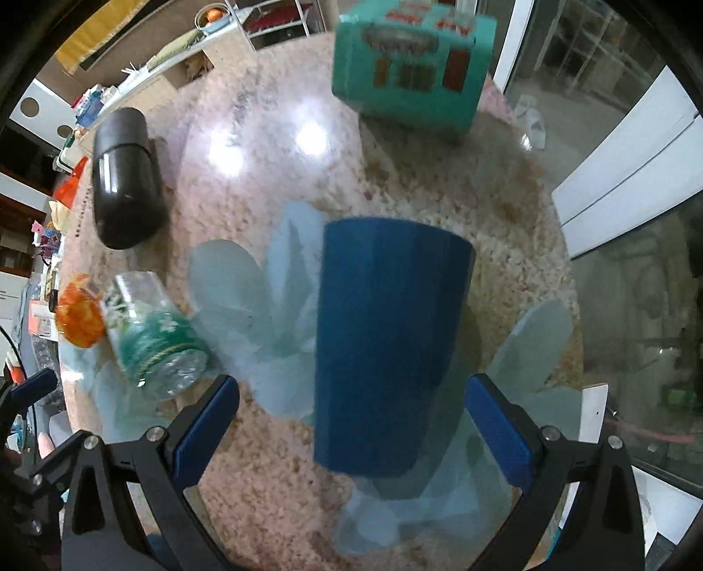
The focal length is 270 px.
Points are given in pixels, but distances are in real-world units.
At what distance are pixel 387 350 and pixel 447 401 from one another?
3.33 inches

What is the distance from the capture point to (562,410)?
0.141 metres

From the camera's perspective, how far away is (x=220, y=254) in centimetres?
18.7

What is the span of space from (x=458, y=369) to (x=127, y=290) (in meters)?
0.227

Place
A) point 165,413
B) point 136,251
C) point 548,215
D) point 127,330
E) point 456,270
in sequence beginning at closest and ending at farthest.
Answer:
point 456,270 → point 127,330 → point 548,215 → point 165,413 → point 136,251

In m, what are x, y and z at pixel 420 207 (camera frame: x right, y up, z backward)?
(0.045, 0.061, -0.172)

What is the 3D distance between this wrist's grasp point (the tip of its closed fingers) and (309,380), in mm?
52

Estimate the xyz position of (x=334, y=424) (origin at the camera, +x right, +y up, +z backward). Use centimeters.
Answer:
(-0.9, -5.6, -10.9)

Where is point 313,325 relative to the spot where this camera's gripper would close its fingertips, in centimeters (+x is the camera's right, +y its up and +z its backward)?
(-2.7, 1.9, -4.2)

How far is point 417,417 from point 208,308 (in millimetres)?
163

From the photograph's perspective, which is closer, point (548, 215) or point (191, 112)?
point (548, 215)

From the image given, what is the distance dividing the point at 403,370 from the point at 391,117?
0.558ft

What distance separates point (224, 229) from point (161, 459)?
0.175 meters

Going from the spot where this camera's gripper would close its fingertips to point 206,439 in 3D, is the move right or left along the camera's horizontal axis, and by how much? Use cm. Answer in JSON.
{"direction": "left", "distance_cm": 5.5}

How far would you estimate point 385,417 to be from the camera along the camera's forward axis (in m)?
0.104

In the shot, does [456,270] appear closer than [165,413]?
Yes

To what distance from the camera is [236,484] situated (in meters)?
0.165

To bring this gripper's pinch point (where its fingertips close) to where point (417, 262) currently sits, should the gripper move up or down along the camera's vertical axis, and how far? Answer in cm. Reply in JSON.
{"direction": "up", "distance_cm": 4.9}

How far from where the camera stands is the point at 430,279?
3.86 inches

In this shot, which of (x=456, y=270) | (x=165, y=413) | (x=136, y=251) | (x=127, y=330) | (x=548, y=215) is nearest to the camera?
(x=456, y=270)

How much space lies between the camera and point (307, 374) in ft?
0.554

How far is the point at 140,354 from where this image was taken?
120 mm

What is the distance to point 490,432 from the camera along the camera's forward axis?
0.086m

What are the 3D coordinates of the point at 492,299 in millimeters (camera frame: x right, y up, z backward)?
(90, -1, -159)

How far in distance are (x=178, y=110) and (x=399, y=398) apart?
1.281 feet

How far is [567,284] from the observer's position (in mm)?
152
